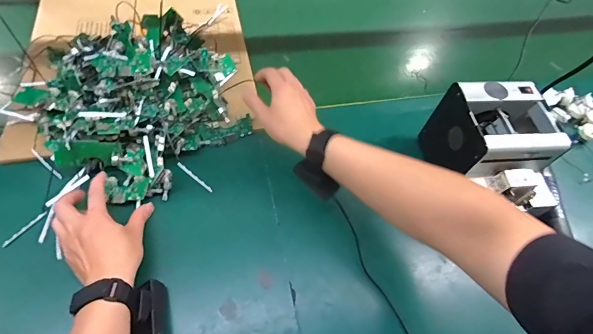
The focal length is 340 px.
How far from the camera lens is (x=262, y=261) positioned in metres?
0.478

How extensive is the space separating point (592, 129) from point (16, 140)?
3.287ft

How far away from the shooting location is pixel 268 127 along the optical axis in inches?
18.79

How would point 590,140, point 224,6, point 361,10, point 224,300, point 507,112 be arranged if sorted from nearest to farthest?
point 224,300, point 507,112, point 590,140, point 224,6, point 361,10

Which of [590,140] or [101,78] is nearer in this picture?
[101,78]

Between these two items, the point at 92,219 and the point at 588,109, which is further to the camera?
the point at 588,109

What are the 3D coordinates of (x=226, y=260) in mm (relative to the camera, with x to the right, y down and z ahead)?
(-99, 132, 479)

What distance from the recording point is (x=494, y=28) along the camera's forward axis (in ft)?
2.876

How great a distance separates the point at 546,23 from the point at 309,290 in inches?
38.09

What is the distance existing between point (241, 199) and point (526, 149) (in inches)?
16.00

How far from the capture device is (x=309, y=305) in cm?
45.5

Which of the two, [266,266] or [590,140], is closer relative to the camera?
[266,266]

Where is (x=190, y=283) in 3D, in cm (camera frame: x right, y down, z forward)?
(-14.3, 15.7, 45.5)

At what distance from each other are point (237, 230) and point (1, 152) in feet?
1.277

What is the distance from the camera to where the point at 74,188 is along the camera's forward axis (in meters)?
0.476

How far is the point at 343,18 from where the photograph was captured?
1.003 metres

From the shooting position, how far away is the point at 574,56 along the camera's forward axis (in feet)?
2.746

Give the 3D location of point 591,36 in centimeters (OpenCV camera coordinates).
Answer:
(72.7, -32.0, 83.2)

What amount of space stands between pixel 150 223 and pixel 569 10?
1552 mm

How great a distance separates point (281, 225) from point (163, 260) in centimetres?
17.2

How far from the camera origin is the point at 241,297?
0.450 metres

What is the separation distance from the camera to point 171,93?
544mm

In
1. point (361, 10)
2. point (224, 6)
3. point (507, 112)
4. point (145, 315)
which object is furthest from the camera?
point (361, 10)
